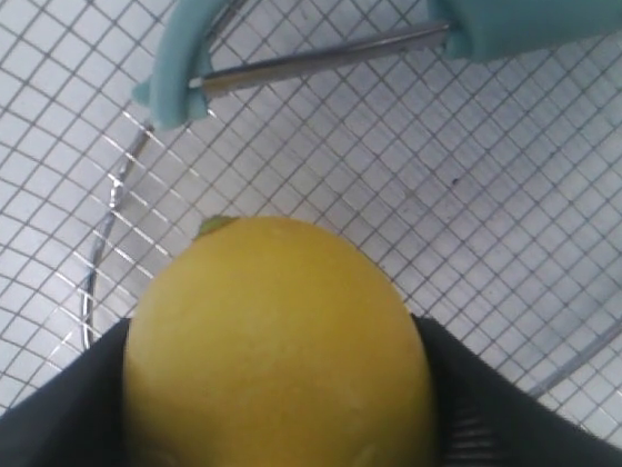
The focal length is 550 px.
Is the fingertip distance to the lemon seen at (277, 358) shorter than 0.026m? No
